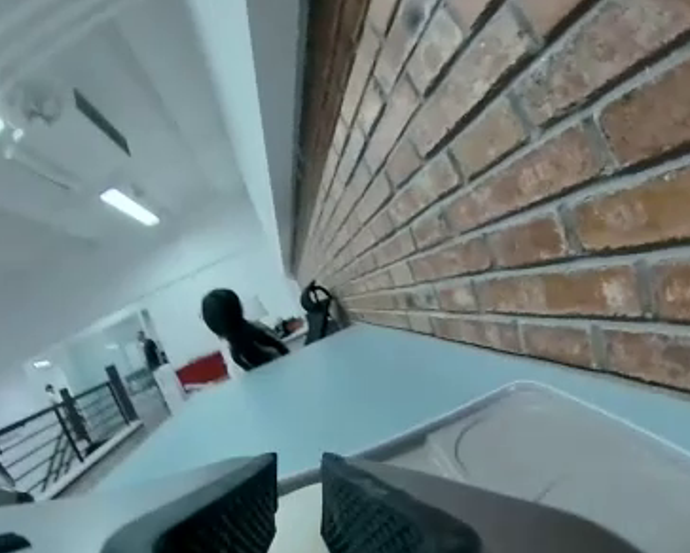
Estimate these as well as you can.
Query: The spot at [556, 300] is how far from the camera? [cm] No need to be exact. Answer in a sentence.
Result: From the viewpoint of this photo, the spot at [556, 300] is 28 cm away.
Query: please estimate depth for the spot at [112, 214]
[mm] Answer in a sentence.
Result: The camera sees the spot at [112, 214] at a depth of 3136 mm.
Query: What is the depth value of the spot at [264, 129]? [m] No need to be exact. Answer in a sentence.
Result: The spot at [264, 129] has a depth from the camera of 0.78 m.
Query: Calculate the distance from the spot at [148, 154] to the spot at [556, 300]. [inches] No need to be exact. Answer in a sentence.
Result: Taking depth into account, the spot at [148, 154] and the spot at [556, 300] are 144 in apart.
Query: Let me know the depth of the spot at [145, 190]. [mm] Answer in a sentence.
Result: Measured from the camera, the spot at [145, 190] is 3187 mm away.
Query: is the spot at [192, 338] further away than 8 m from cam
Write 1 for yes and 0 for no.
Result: 0
